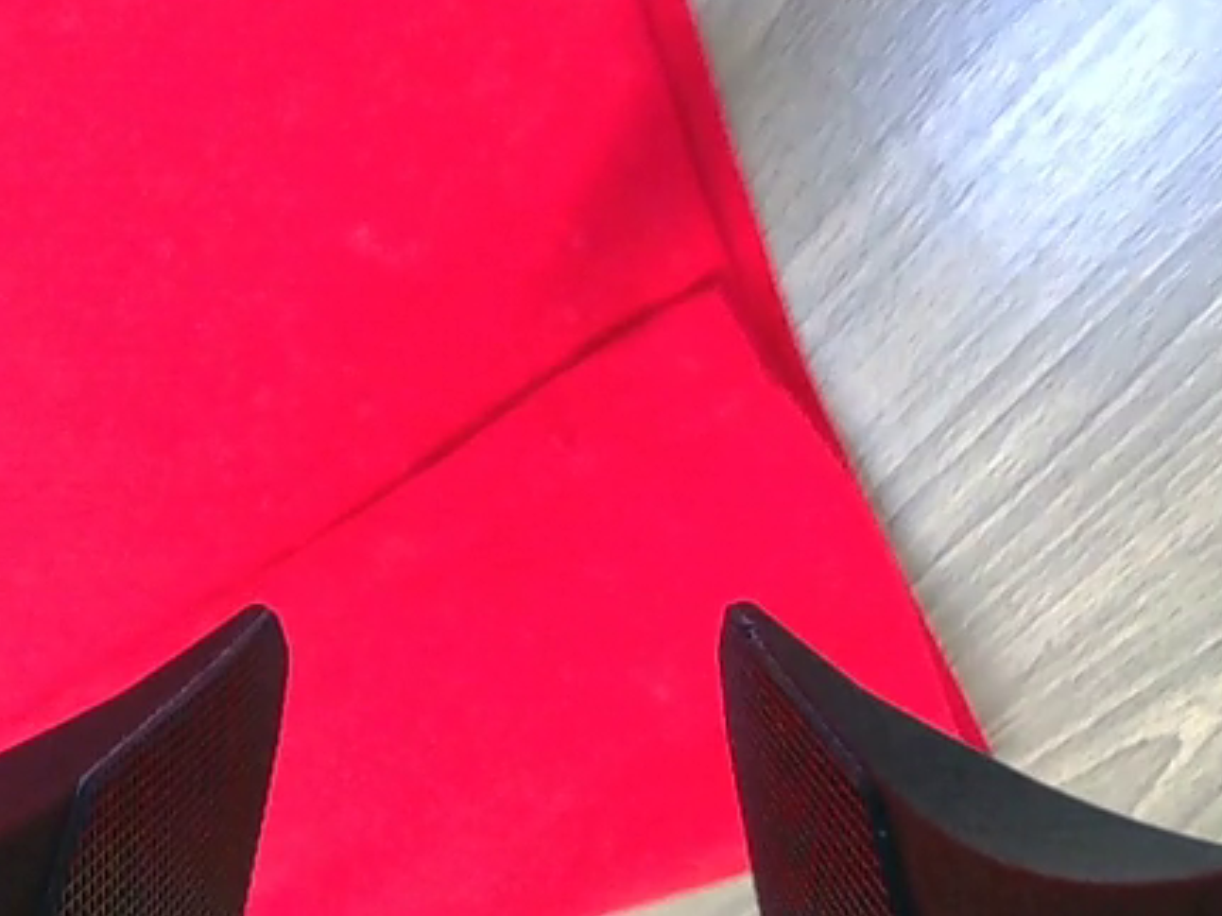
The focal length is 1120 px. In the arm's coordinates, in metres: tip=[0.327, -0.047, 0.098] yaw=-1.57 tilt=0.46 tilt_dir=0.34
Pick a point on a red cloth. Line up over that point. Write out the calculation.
Red cloth: at (182, 211)
Where the gripper would land: (576, 406)
Gap right in the picture ≈ -0.077 m
Gap up in the picture ≈ 0.038 m
Picture right, in the arm's axes = (cos(yaw), sin(yaw)) = (cos(-1.57), sin(-1.57)) = (0.001, -1.000)
Picture up, in the arm's axes = (-sin(yaw), cos(yaw)) = (1.000, 0.001)
Move = gap right * picture right + gap up * picture up = -0.077 * (0.001, -1.000) + 0.038 * (1.000, 0.001) = (0.038, 0.077) m
New position = tip + move = (0.327, -0.047) + (0.038, 0.077) = (0.365, 0.030) m
Distance to move = sqrt(0.038^2 + 0.077^2) = 0.086 m
Lined up already (within 0.02 m)? 0.086 >= 0.02, so no
